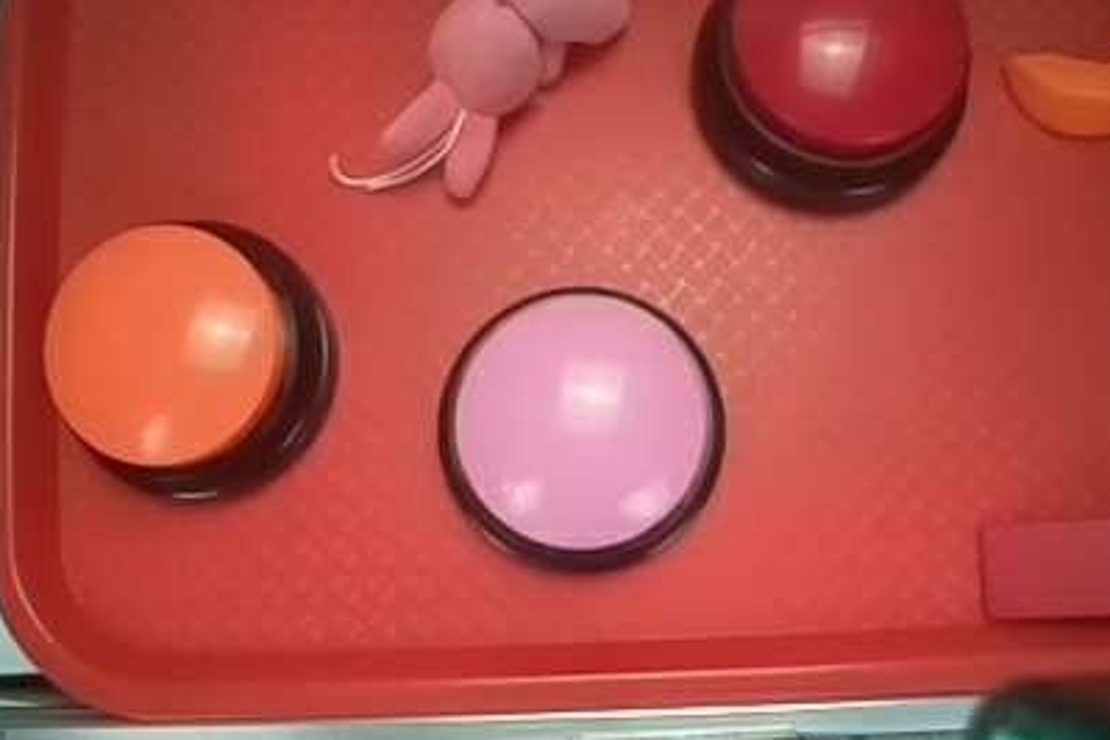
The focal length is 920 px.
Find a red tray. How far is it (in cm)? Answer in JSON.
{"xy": [886, 546], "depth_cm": 29.2}
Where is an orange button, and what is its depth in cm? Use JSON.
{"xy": [168, 349], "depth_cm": 25.7}
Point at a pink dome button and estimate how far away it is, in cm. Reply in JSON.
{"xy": [582, 421], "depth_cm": 26.0}
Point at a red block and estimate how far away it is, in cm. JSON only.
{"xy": [1100, 568], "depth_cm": 28.5}
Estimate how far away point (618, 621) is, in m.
0.290
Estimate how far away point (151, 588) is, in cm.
28.9
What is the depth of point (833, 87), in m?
0.267
